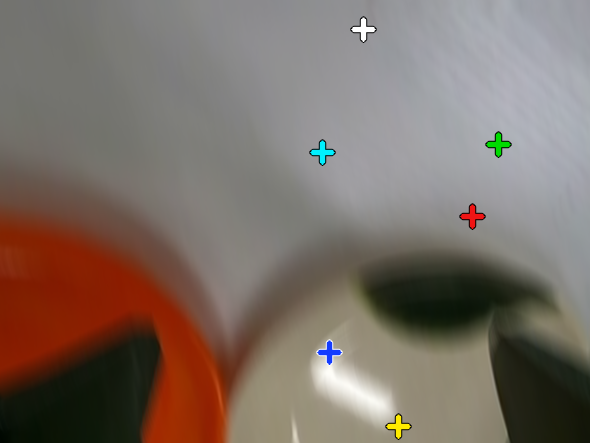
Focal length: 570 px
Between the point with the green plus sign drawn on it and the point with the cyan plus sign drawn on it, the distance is 61 millimetres.
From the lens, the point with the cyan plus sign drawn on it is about 190 millimetres away.
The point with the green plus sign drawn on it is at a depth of 193 millimetres.
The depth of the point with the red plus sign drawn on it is 201 millimetres.
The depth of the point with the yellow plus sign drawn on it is 229 millimetres.
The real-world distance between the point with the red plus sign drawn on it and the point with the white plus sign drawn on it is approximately 75 millimetres.
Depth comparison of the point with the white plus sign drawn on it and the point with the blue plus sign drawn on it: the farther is the point with the blue plus sign drawn on it.
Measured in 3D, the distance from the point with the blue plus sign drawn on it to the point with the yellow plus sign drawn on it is 51 millimetres.
